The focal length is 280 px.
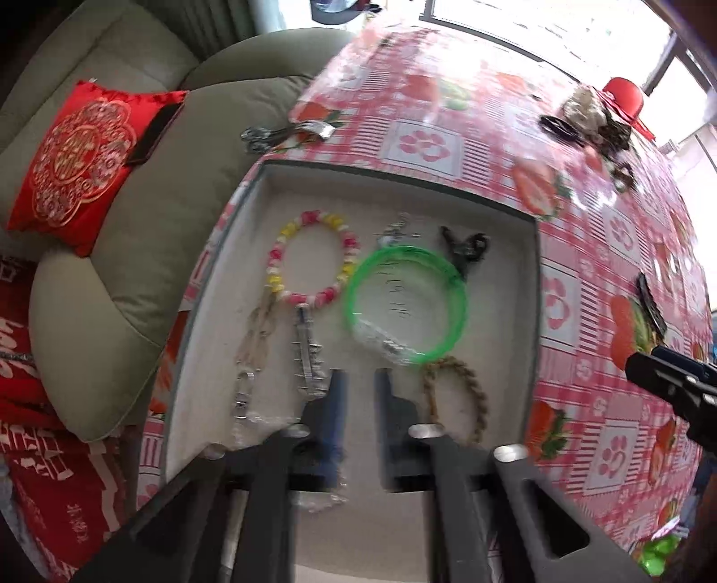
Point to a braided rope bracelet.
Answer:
(457, 398)

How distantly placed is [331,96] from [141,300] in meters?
0.369

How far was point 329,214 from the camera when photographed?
0.196 metres

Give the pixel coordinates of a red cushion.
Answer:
(81, 161)

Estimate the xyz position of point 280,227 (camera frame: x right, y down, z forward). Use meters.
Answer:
(-0.060, -0.058, 0.196)

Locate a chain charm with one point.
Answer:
(255, 333)

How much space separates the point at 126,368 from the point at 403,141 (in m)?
0.463

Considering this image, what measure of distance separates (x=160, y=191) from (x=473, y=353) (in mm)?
476

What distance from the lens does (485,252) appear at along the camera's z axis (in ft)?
0.613

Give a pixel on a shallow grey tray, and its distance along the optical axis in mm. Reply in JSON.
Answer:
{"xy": [532, 286], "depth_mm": 164}

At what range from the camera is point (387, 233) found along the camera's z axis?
0.631 ft

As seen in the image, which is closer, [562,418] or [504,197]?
[562,418]

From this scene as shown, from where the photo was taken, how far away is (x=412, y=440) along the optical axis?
71mm

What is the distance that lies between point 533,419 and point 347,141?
28.1cm

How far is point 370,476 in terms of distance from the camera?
0.499 feet

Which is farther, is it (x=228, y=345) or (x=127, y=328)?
(x=127, y=328)

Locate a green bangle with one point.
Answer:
(405, 300)

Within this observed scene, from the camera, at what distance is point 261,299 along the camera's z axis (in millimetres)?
181

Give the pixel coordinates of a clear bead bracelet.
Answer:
(323, 498)

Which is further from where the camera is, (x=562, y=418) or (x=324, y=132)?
(x=324, y=132)

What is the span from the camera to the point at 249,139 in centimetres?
25.8

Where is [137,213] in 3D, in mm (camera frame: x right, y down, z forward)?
(-363, -149, 323)

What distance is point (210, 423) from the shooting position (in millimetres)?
159
